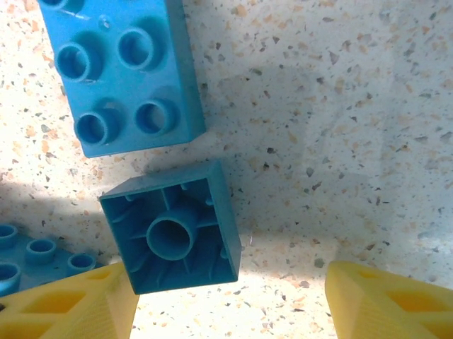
### If a depth cutoff kept only the closer of the blue lego near (124, 61) and the small blue brick near (32, 263), would the blue lego near (124, 61) be kept?
yes

### Were this image turned on its side counterclockwise, would the blue lego near (124, 61) be shown above or below the small blue brick near (32, 263)?
above

### To carry something from the small blue brick near (32, 263) over to the blue lego near (124, 61), which direction in the camera image does the arm travel, left or right?
right

### Would a stick that only spans the distance from the camera to the blue lego near (124, 61) be long enough to touch the small blue brick near (32, 263) from the camera?
no

